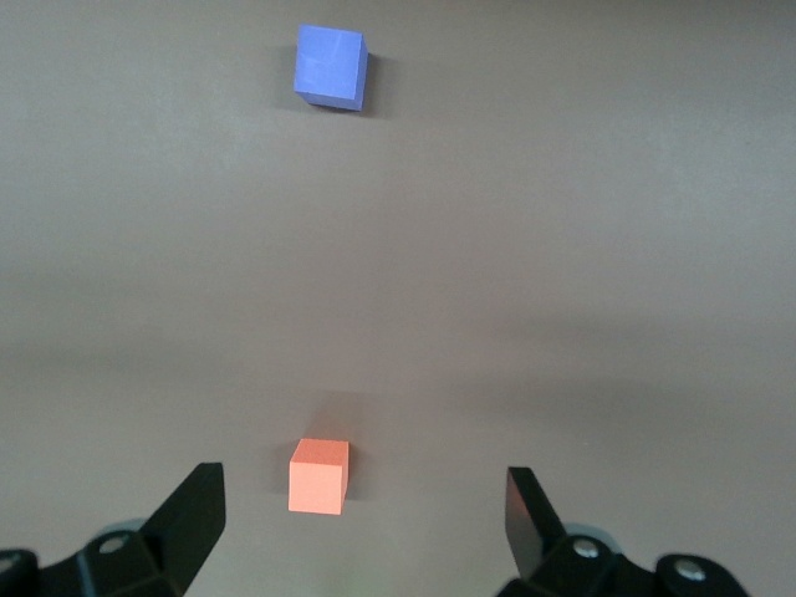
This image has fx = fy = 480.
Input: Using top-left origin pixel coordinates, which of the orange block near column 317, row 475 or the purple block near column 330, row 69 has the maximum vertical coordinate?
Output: the orange block
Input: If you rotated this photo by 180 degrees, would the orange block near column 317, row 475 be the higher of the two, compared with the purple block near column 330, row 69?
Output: yes
